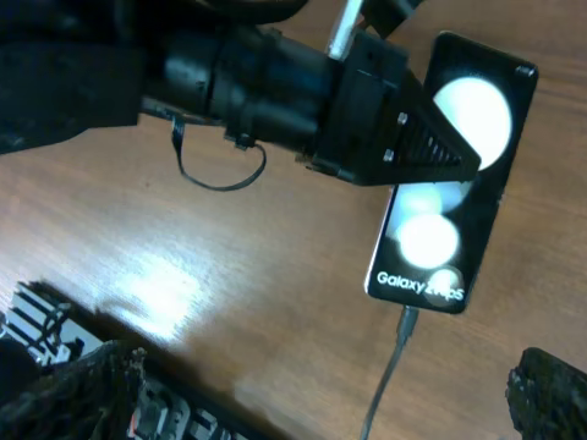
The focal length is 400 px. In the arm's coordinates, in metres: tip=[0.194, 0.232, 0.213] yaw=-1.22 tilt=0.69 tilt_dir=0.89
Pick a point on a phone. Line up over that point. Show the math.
Phone: at (481, 81)
Spot straight below the gripper: (438, 311)
Gap right in the picture ~ 0.035 m
Gap up in the picture ~ 0.144 m
Picture right, in the arm's axes = (cos(yaw), sin(yaw)) = (cos(-1.22), sin(-1.22)) = (0.344, -0.939)
Picture up, in the arm's axes = (-sin(yaw), cos(yaw)) = (0.939, 0.344)
Move = gap right * picture right + gap up * picture up = 0.035 * (0.344, -0.939) + 0.144 * (0.939, 0.344) = (0.147, 0.017) m
Target = tip + move = (0.194, 0.232) + (0.147, 0.017) = (0.341, 0.249) m
Distance to move = sqrt(0.147**2 + 0.017**2) = 0.148 m
Lined up to begin with (within 0.02 m)? 0.148 >= 0.02, so no
